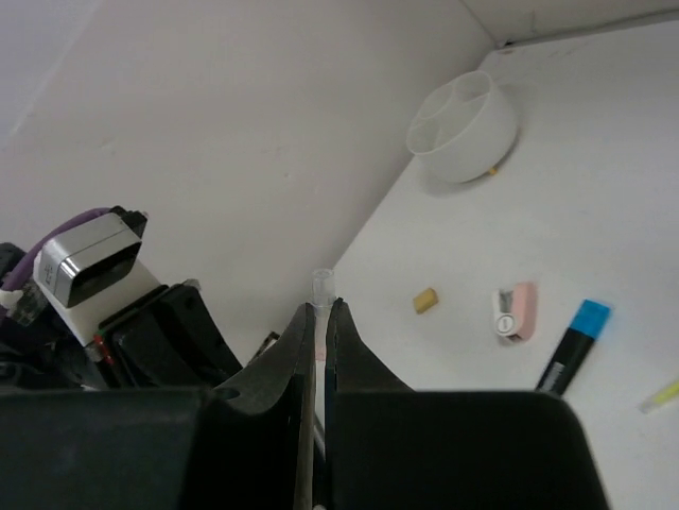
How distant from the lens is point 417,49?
78.6cm

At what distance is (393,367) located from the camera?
1.857ft

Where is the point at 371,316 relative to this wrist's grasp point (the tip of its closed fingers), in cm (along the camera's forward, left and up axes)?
(50.8, -5.3, -7.1)

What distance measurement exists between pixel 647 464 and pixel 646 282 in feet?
0.515

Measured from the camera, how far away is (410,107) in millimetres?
816

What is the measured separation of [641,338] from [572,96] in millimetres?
367

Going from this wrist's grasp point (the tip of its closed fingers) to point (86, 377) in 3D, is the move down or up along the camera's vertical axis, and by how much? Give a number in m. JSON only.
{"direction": "down", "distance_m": 0.062}

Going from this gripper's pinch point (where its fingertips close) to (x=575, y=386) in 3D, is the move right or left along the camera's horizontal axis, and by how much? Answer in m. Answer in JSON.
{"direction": "right", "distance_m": 0.219}

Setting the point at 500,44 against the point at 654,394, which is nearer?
the point at 654,394

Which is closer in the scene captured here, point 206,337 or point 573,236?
point 206,337

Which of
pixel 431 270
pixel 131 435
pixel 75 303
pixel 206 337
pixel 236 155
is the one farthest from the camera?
pixel 236 155

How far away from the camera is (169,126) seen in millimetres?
687

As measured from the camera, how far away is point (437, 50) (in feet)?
2.622

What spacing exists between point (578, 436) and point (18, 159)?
81.0 centimetres

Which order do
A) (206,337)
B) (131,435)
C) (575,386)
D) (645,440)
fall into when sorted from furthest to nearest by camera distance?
(575,386) → (645,440) → (206,337) → (131,435)

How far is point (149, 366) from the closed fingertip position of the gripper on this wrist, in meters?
0.139

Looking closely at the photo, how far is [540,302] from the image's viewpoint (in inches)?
17.67

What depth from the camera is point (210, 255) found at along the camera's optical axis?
0.775m

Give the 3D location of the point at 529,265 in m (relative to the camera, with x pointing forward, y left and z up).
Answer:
(0.484, -0.219, -0.008)

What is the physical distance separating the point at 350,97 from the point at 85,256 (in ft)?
2.146

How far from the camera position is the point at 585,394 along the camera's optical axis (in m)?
0.369

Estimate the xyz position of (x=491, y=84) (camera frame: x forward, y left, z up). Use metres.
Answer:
(0.556, -0.201, 0.231)

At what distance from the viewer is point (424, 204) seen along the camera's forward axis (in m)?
0.703

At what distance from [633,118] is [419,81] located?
41.8 centimetres

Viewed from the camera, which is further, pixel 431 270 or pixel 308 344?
pixel 431 270

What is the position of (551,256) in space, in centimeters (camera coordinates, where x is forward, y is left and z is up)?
(46.8, -23.6, 0.2)

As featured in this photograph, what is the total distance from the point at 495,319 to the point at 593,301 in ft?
0.313
